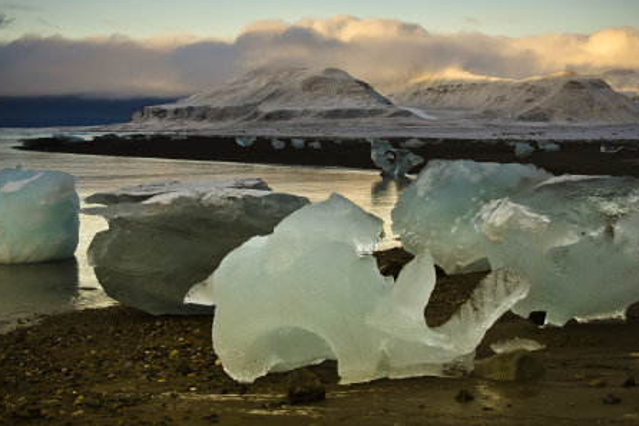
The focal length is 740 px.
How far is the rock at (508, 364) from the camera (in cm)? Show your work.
Opposite edges: (473, 372), (543, 363)
Real size: about 36.3 cm
Size in pixels = sqrt((543 - 473)^2 + (372 - 363)^2) = 71 px
Distance = focal length * real size / size in pixels = 740 * 36.3 / 71 = 378.3 cm
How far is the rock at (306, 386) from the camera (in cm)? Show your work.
Opposite edges: (286, 389), (326, 389)
Real size: about 20.4 cm
Size in pixels = 326 - 286 = 40 px
Distance = focal length * real size / size in pixels = 740 * 20.4 / 40 = 377.4 cm
